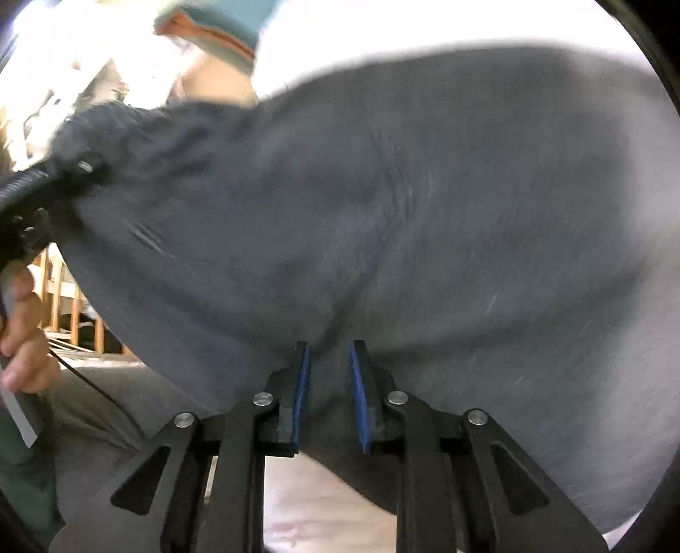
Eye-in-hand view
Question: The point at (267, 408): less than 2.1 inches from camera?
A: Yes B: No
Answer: B

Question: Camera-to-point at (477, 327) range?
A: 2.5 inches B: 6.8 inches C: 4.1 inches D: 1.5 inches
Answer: C

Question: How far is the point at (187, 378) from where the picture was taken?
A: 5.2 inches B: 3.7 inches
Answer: A

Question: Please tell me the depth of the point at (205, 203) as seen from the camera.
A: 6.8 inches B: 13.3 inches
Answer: A

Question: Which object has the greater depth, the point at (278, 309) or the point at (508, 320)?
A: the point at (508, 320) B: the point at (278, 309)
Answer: B

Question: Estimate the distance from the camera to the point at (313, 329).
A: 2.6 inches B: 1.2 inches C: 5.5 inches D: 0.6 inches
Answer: C

